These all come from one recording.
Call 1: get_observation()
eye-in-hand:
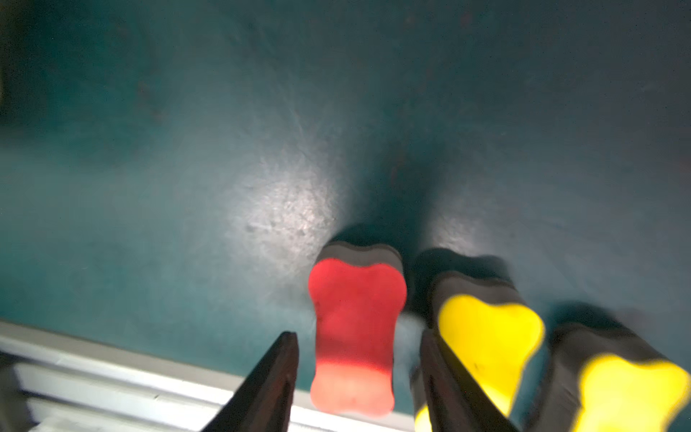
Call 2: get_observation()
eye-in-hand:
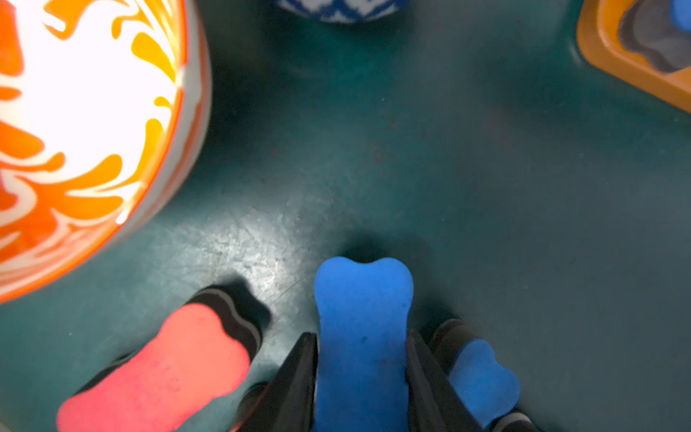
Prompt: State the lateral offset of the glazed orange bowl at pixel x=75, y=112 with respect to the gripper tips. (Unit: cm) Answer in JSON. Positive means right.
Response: {"right_cm": -11.0}

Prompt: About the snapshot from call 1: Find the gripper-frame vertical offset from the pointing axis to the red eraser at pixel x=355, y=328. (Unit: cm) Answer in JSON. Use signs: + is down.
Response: {"down_cm": -0.5}

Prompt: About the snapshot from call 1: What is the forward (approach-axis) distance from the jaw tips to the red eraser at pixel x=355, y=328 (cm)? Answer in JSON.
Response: {"value_cm": 0.6}

